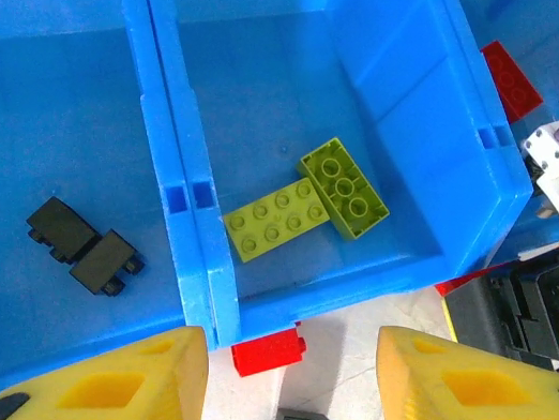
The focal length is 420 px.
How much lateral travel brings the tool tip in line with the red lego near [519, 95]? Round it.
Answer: 7 inches to the right.
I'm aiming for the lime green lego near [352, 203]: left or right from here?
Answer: Right.
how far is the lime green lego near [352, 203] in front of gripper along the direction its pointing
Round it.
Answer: 7 inches.
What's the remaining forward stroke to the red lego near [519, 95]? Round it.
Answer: 11 inches.
